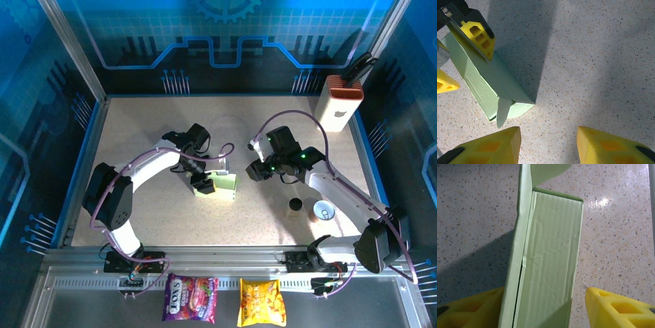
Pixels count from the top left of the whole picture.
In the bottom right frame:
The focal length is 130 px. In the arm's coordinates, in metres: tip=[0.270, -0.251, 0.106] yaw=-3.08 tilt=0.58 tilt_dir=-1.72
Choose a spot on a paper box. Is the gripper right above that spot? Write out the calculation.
Paper box: pixel (553, 253)
Spot straight below the gripper: (547, 294)
Offset right in the image ≈ 0.003 m
Offset up in the image ≈ 0.029 m
Image right, in the arm's axes = (cos(yaw), sin(yaw)) = (cos(-3.08), sin(-3.08)) = (-0.998, -0.062)
Image up, in the arm's axes = (-sin(yaw), cos(yaw)) = (0.062, -0.998)
Move = offset right × image right + offset up × image up = 0.003 × (-0.998, -0.062) + 0.029 × (0.062, -0.998) = (-0.001, -0.029) m
New position = tip + move = (0.270, -0.251) + (-0.001, -0.029) = (0.269, -0.280) m
Length of the move = √((-0.001)² + (-0.029)²) = 0.029 m
Lined up (within 0.02 m)? 0.029 ≥ 0.02, so no
